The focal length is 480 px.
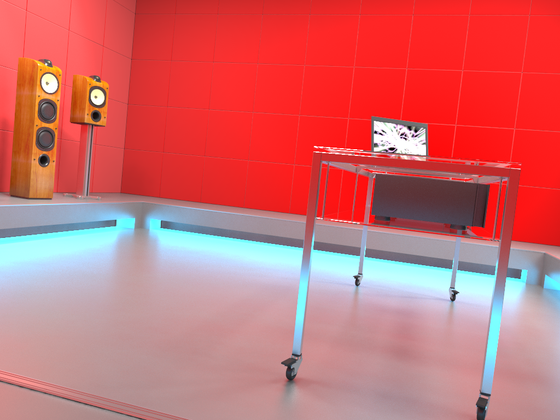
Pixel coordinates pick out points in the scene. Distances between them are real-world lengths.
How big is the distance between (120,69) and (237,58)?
1300 mm

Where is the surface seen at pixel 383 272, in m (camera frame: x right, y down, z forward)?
(0.74, 0.45, 3.47)

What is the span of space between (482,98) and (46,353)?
4.16 metres

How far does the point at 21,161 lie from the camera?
362 centimetres

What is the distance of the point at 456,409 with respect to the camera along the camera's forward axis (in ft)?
4.43

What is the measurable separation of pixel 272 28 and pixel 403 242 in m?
2.60

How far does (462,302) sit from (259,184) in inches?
107

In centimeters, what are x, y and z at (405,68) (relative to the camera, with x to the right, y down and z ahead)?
(119, -134, 459)

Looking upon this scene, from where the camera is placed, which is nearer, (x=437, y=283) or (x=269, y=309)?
(x=269, y=309)

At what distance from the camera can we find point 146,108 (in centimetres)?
539

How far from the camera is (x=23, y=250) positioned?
2933 millimetres

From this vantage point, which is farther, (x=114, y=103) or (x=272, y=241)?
(x=114, y=103)

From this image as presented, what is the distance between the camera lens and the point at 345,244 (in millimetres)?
4005

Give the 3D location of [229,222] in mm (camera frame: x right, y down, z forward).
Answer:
(-442, 109, 4288)

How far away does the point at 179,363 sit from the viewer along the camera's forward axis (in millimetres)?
1466

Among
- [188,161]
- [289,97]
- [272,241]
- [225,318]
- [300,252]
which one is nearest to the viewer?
[225,318]

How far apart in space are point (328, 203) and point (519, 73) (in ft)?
6.82

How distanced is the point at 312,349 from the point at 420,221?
0.63 metres

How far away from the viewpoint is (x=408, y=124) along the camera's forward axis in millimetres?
2662

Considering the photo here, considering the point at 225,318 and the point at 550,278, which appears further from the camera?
the point at 550,278

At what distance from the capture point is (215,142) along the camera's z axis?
5.17 metres

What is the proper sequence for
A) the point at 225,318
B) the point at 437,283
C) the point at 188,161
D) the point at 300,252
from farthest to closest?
the point at 188,161 > the point at 300,252 > the point at 437,283 > the point at 225,318

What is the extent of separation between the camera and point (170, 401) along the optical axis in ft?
4.03
